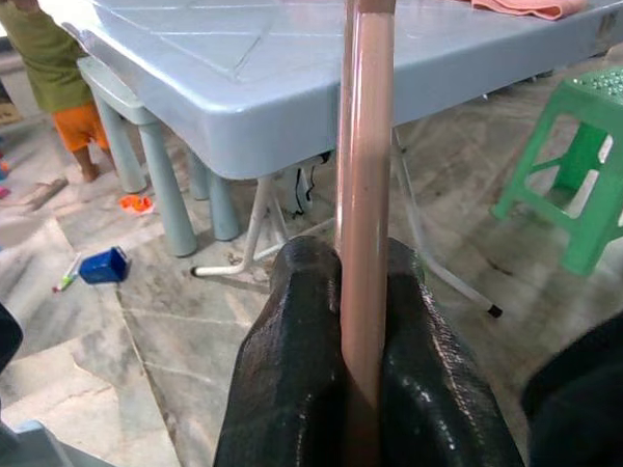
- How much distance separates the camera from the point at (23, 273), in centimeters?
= 115.8
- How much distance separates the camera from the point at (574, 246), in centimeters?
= 109.0
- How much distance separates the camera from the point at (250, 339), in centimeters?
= 6.7
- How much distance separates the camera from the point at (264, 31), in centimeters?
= 35.2
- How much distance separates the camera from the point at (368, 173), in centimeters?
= 6.7
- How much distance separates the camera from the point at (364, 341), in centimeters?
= 6.0
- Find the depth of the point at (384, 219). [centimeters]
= 6.6
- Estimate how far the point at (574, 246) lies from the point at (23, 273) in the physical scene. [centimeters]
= 148.1
